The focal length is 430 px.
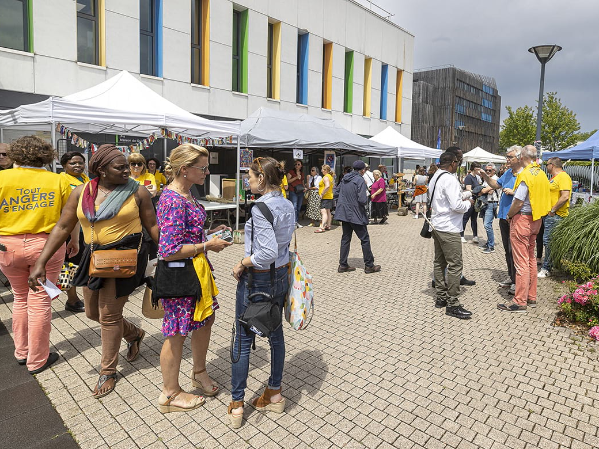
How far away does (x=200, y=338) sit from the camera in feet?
10.4

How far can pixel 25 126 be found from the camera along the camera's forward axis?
9.54 meters

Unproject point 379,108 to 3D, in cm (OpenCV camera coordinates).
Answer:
(433, -626, 2344)

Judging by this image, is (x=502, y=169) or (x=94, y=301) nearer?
(x=94, y=301)

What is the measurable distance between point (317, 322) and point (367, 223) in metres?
2.85

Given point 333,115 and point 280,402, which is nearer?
point 280,402

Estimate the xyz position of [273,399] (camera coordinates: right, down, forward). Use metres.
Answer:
(-0.19, 1.30, 3.21)

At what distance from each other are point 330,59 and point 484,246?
12.9 metres

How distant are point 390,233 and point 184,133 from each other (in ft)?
20.1

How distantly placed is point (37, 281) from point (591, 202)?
826 cm

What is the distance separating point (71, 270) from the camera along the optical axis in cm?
473

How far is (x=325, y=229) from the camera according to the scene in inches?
483

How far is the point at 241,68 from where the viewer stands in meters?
16.0

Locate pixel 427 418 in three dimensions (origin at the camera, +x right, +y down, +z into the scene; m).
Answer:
(0.95, 1.43, 3.22)

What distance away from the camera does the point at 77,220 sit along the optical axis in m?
3.39

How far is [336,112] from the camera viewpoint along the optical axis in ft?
66.2

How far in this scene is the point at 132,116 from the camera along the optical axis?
7.73 metres

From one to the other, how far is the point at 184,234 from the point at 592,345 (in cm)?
441

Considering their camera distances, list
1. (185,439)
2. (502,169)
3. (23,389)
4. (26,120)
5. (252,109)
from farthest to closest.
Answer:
(252,109), (502,169), (26,120), (23,389), (185,439)

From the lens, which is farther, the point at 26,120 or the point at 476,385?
the point at 26,120

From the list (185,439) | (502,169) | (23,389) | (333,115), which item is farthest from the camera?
(333,115)

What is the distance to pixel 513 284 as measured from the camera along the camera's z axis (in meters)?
6.45

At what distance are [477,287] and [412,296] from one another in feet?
4.12
